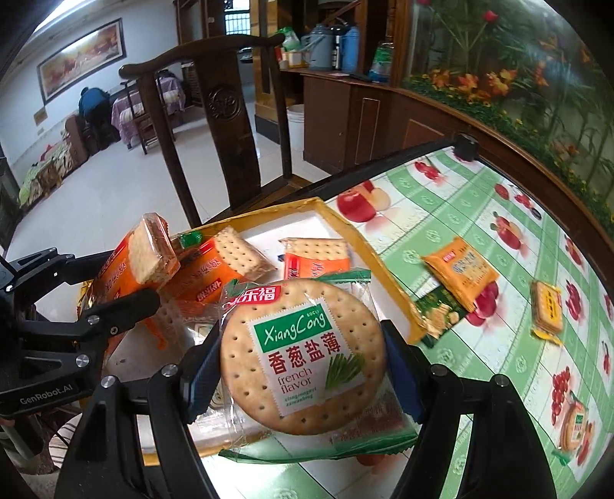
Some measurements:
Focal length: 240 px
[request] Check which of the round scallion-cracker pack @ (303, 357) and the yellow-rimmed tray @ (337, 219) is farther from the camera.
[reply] the yellow-rimmed tray
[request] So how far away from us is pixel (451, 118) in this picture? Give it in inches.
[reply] approx. 33.5 in
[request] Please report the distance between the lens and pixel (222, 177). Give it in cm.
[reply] approx. 165.8 cm
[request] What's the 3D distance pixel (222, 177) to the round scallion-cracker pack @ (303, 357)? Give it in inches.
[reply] approx. 71.5 in
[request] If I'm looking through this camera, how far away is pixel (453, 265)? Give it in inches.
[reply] approx. 8.5 in
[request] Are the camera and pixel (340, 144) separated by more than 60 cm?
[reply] yes
